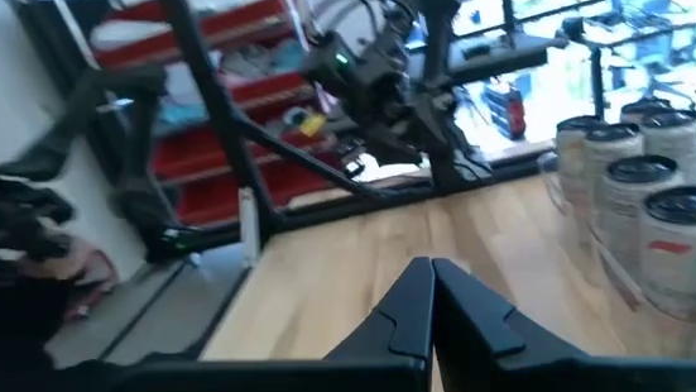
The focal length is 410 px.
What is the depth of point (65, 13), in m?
2.019
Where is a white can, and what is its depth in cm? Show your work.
Position in the image: (637, 110)
Endpoints: (621, 119), (668, 101)
Apparent span = sqrt((668 - 621)^2 + (119 - 101)^2) = 50 px
Actual span: about 5.6 cm
Distance from the camera = focal length * actual span / apparent span = 410 * 5.6 / 50 = 45.9 cm
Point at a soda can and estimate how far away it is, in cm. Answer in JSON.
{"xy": [671, 128], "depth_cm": 38.9}
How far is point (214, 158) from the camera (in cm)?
218.1
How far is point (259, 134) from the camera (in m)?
0.715
